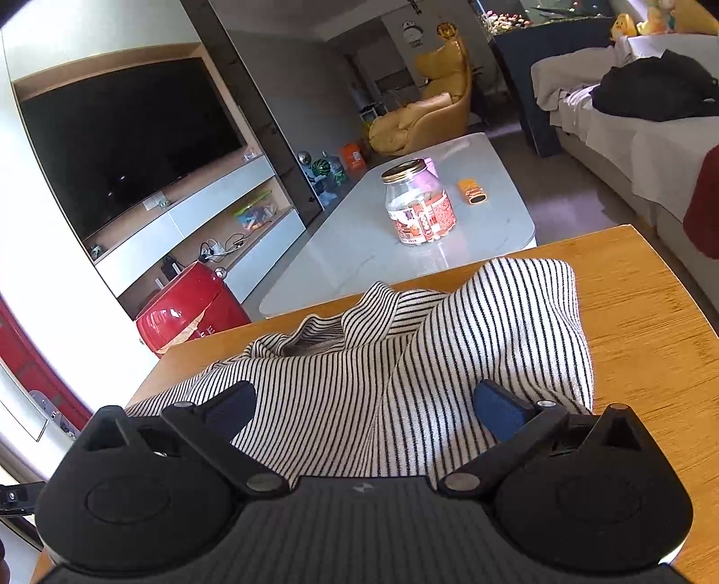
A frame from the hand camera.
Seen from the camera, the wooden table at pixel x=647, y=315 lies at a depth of 14.0cm.
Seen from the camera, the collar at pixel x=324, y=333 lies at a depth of 23.4cm.
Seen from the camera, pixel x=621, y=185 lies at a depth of 94.0cm.
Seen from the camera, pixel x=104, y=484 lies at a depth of 4.2cm.
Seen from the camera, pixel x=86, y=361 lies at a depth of 112.4cm.
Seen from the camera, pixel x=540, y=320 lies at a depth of 13.1cm.
